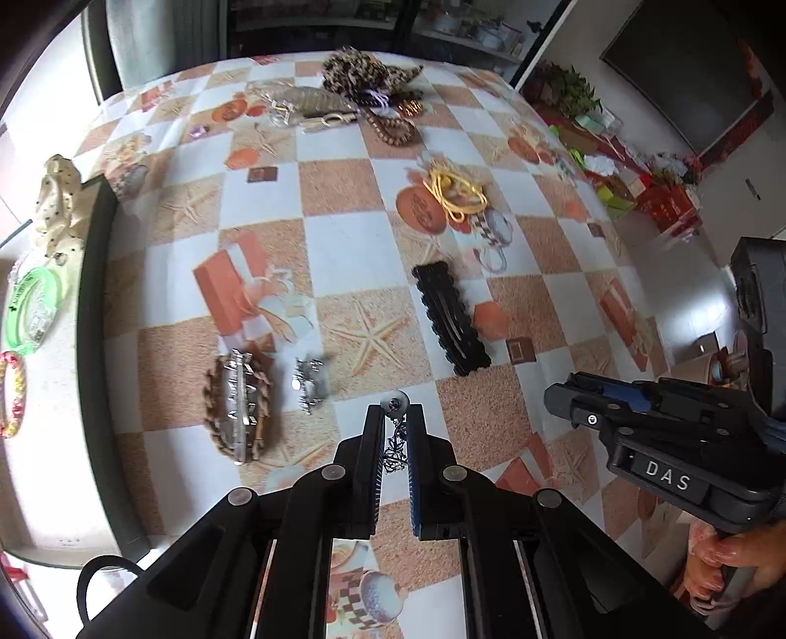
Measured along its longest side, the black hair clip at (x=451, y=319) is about 7.9 cm.
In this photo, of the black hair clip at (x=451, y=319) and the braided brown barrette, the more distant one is the black hair clip.
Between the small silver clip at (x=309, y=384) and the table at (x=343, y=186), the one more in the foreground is the small silver clip.
